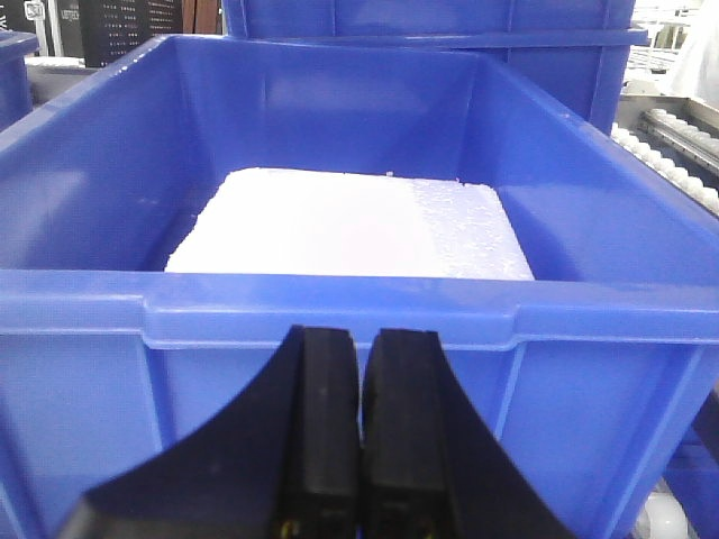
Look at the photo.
The white foam slab at <348, 224> appears at a camera distance of 43 centimetres.
The distance from the camera to the blue crate at <337, 309> comes out to 17 centimetres.
The 3D distance between the white foam slab at <348, 224> and the blue crate at <337, 309> comes to 26 centimetres.
From where the picture was taken, pixel <253, 477> is about 7 centimetres away.
Looking through the camera, pixel <289, 247> is about 39 centimetres away.
In this image, the depth of pixel <263, 490> is roughly 7 centimetres.
The distance between the lens and pixel <365, 66> is 61 centimetres.
Pixel <700, 87> has a depth from the camera of 109 centimetres.
